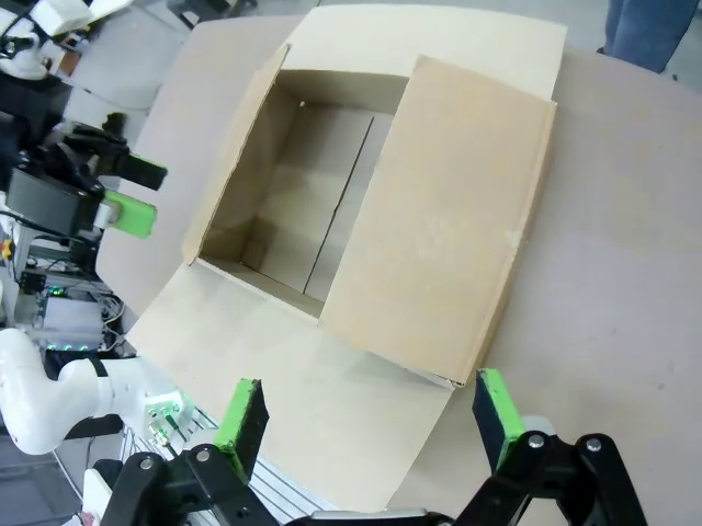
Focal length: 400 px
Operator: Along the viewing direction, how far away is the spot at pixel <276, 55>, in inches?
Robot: It's about 14.1 in away.
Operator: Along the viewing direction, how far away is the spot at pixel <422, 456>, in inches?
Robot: It's about 15.7 in away.
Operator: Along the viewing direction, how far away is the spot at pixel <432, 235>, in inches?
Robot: It's about 11.6 in away.
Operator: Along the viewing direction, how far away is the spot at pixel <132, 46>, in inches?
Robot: It's about 103.6 in away.
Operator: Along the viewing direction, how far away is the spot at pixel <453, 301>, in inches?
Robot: It's about 11.4 in away.
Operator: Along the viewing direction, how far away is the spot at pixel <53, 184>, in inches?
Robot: It's about 7.1 in away.
